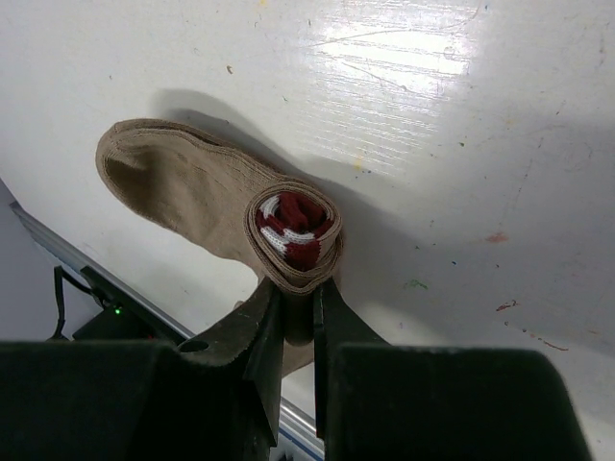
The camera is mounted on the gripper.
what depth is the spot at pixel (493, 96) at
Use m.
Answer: ~0.09 meters.
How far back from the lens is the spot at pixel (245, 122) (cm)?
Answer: ~14 centimeters.
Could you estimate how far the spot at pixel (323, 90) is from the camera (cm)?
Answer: ~11 centimeters.
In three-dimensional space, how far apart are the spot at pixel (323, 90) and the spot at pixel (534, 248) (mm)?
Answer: ~76 millimeters.
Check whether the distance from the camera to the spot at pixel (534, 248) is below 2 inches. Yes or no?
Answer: No.
